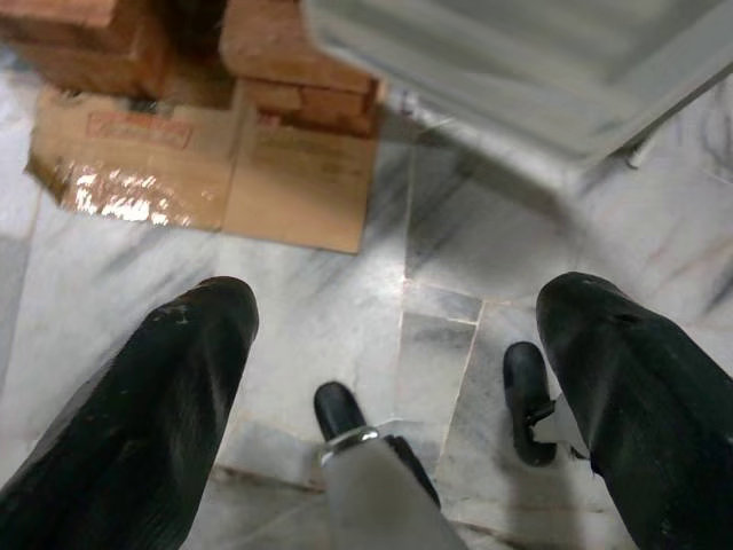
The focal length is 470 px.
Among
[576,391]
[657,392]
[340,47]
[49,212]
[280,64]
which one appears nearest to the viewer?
[657,392]

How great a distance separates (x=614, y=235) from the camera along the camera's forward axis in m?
0.740

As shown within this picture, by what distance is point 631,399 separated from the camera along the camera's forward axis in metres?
0.068

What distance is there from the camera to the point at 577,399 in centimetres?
8.4

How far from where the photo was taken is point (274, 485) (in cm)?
68.3

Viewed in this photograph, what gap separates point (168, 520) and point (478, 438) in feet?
2.266

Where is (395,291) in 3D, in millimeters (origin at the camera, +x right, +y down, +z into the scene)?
(38, 25, 714)

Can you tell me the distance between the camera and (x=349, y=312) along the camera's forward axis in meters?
0.710

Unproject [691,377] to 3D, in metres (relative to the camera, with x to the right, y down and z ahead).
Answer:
(0.043, 0.014, 0.061)

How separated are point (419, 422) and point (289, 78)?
0.520 meters

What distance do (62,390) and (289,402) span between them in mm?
345

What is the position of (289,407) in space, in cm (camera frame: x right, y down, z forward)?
(-12.1, 19.7, 69.3)

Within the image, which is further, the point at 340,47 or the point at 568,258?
the point at 568,258

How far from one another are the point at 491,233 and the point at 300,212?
0.301 m

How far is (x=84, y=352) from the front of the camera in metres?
0.704

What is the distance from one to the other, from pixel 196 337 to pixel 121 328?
73.1 centimetres

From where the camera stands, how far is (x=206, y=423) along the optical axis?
0.245 feet

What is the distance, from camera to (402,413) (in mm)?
697

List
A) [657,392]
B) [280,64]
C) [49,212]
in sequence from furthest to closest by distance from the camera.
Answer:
[49,212] > [280,64] > [657,392]

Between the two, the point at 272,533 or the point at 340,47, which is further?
the point at 272,533

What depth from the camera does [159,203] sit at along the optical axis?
728mm

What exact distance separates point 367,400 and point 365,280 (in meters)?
0.181
